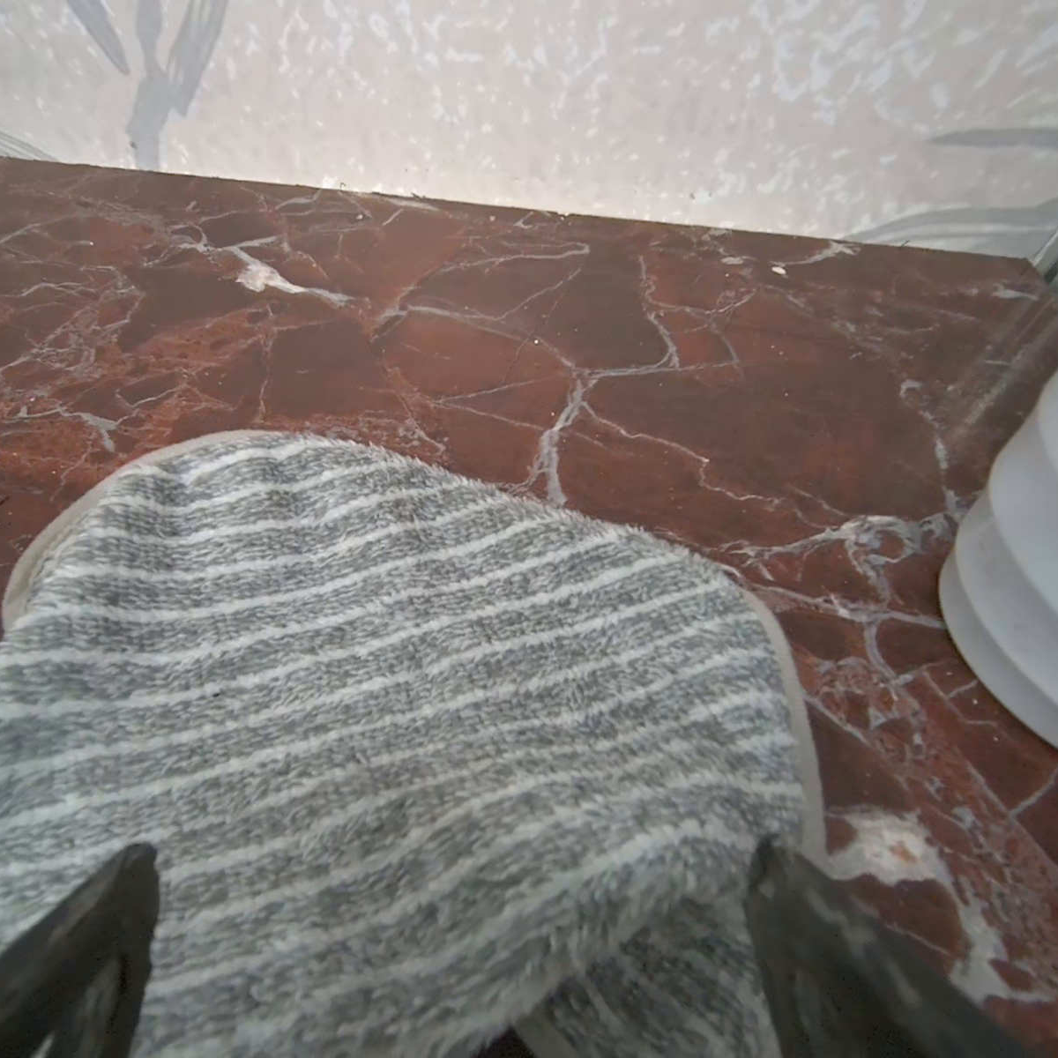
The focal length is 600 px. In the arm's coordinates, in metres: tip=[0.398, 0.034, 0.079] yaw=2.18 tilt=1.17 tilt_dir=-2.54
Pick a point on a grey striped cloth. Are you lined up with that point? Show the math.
Grey striped cloth: at (427, 707)
Where the gripper would land if lowered vertically: (448, 923)
Gap right in the image ≈ -0.006 m
Gap up in the image ≈ 0.052 m
Image right, in the arm's axes = (cos(yaw), sin(yaw)) = (cos(2.18), sin(2.18)) = (-0.572, 0.820)
Image up, in the arm's axes = (-sin(yaw), cos(yaw)) = (-0.820, -0.572)
Move = gap right · image right + gap up · image up = -0.006 · (-0.572, 0.820) + 0.052 · (-0.820, -0.572) = (-0.039, -0.035) m
Goal = tip + move = (0.398, 0.034) + (-0.039, -0.035) = (0.359, -0.001) m
Length of the move = √((-0.039)² + (-0.035)²) = 0.052 m
Lined up (within 0.02 m)? 0.052 ≥ 0.02, so no
